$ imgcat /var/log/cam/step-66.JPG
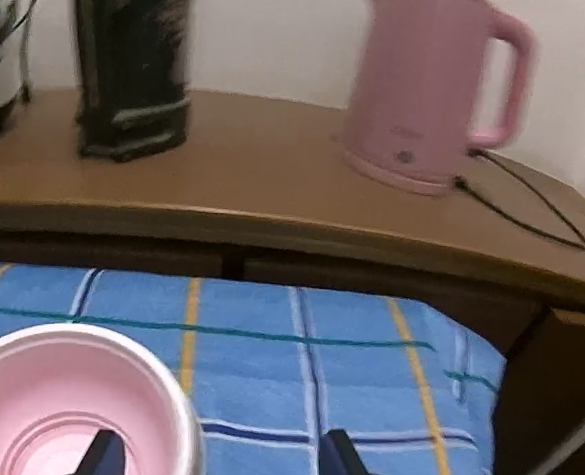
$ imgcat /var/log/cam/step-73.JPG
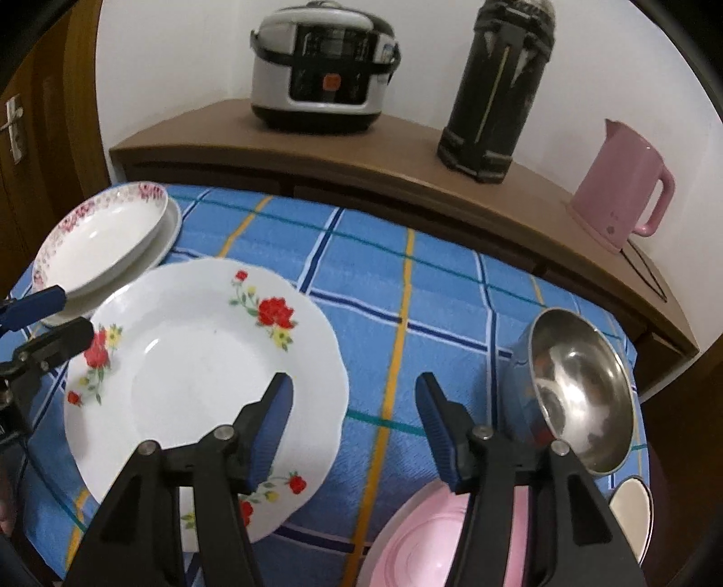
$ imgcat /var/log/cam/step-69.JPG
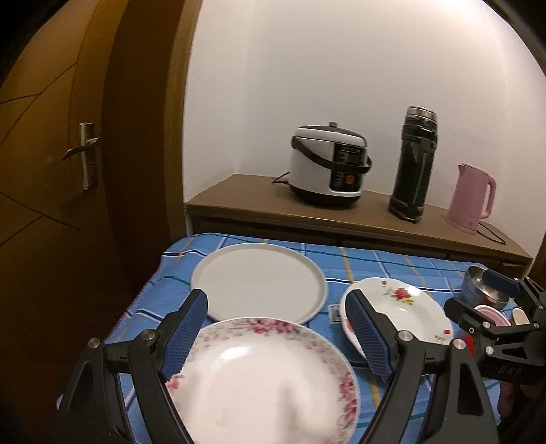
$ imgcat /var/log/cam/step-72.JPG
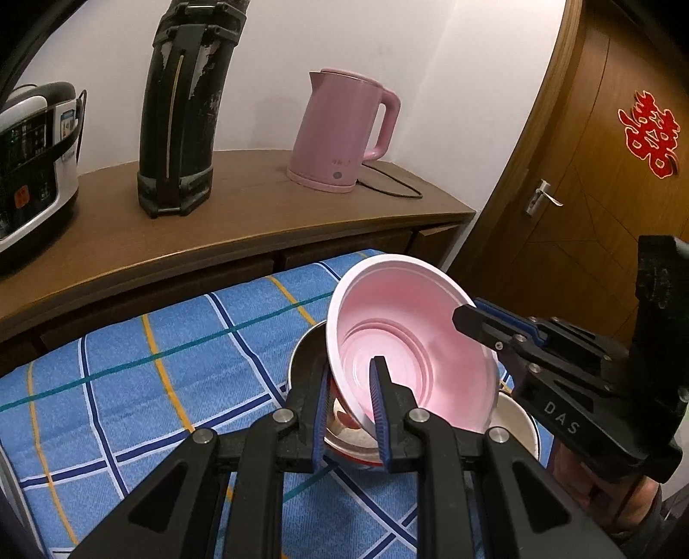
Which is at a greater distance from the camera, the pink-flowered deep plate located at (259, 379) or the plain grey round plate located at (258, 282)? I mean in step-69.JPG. plain grey round plate
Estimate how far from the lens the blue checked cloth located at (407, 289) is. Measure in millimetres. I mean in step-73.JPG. 228
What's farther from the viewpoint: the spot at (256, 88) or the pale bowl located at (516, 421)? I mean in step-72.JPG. spot at (256, 88)
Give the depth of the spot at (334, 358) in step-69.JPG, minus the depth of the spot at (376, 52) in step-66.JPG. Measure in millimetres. -233
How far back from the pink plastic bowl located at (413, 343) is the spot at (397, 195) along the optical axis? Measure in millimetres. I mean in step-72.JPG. 388
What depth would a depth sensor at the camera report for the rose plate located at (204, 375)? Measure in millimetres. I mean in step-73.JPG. 152
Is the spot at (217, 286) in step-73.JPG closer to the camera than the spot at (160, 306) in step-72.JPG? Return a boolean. True
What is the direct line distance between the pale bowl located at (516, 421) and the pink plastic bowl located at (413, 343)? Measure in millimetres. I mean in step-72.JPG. 149
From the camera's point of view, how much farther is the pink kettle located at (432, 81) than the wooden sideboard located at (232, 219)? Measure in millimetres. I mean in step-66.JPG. 66
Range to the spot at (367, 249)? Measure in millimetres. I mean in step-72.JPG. 442
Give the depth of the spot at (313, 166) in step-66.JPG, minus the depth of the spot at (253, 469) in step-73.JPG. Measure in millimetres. 366
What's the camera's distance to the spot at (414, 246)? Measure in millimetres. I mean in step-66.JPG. 352
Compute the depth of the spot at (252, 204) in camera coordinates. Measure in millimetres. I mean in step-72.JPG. 345
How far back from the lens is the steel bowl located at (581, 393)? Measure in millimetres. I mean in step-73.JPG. 159
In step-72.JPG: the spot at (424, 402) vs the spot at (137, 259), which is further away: spot at (137, 259)
